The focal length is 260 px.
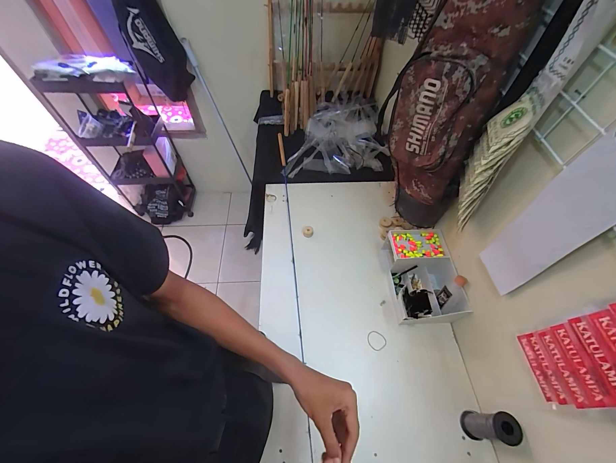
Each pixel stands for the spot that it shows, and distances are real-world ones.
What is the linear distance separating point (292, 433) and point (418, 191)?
61.2 centimetres

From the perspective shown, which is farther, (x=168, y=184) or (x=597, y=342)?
(x=168, y=184)

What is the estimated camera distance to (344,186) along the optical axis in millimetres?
932

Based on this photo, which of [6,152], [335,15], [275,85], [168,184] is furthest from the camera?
[168,184]

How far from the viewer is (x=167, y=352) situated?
0.990 ft

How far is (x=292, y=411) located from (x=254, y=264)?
102.6 centimetres

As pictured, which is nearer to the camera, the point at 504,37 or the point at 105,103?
the point at 504,37

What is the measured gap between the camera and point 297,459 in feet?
1.703

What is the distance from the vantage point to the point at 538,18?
1.337 ft

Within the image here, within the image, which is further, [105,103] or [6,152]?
[105,103]

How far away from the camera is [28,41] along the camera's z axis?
1.038m

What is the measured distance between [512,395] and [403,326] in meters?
0.235

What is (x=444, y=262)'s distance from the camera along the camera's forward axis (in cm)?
68.3

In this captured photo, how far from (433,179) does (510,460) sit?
57.3 cm

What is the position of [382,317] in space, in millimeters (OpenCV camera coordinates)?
(196, 227, 684)

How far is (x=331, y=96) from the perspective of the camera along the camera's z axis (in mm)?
1169

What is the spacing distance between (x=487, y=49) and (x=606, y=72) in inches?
5.96

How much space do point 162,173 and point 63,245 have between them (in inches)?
54.27

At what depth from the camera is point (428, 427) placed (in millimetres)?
555

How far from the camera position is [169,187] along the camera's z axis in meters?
1.508

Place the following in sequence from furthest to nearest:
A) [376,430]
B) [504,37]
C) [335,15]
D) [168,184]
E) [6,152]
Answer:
[168,184]
[335,15]
[376,430]
[504,37]
[6,152]

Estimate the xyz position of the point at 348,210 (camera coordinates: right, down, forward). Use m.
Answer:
(0.137, -0.069, 0.869)

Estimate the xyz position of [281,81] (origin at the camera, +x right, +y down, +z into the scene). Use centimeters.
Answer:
(-11.7, -65.4, 113.4)
